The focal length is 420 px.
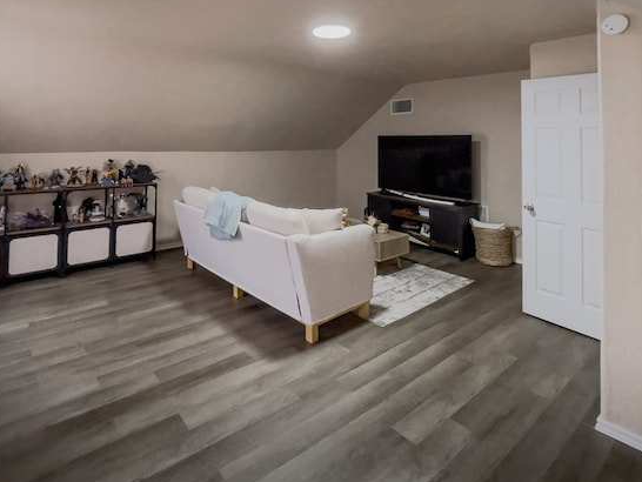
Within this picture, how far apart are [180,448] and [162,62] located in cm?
319

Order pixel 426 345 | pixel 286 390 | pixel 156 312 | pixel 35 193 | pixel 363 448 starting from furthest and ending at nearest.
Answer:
pixel 35 193 → pixel 156 312 → pixel 426 345 → pixel 286 390 → pixel 363 448

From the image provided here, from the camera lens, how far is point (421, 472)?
180cm

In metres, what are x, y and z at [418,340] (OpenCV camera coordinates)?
(0.69, 0.70, 2.96)

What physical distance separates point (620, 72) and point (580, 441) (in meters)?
1.69

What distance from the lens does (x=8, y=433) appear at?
2071 mm

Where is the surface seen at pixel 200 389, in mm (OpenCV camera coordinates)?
(-685, 847, 2420)

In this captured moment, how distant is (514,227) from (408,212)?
4.38 feet

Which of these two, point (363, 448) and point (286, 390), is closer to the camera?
point (363, 448)

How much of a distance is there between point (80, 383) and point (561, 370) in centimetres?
287

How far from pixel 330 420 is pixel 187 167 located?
4.29m

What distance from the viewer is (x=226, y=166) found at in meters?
5.88

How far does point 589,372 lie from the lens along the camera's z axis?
8.29ft

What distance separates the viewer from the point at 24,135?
4.19 metres

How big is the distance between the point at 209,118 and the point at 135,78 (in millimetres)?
1139

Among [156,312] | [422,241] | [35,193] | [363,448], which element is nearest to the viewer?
[363,448]

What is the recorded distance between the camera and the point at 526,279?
333 cm

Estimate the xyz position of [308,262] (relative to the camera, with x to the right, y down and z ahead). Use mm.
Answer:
(-82, 145, 2836)

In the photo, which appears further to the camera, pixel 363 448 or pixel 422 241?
pixel 422 241

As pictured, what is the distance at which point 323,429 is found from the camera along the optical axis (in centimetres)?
207

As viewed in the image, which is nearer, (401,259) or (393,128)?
(401,259)

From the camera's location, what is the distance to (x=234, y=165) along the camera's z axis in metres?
5.95

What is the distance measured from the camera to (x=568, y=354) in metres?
2.74
